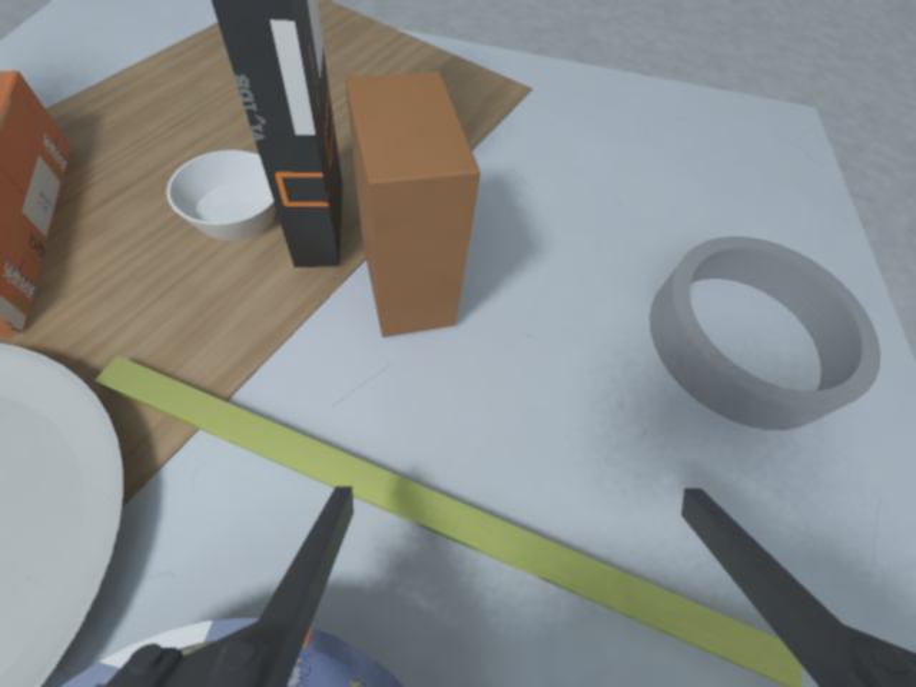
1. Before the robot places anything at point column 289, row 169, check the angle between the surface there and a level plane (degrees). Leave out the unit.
90
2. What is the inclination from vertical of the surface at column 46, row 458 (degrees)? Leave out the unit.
90
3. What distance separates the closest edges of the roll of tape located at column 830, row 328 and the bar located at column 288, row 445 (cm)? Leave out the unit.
8.0
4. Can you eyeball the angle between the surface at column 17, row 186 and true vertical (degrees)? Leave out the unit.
0
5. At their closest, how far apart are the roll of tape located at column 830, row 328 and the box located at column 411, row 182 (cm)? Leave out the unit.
9.4
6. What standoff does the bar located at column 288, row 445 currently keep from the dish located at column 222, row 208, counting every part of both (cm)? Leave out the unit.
6.6
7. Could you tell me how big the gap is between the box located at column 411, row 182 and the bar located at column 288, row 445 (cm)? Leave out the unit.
5.3
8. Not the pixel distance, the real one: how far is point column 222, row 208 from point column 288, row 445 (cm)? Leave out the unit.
13.4
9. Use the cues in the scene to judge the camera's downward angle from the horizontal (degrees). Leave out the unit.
59
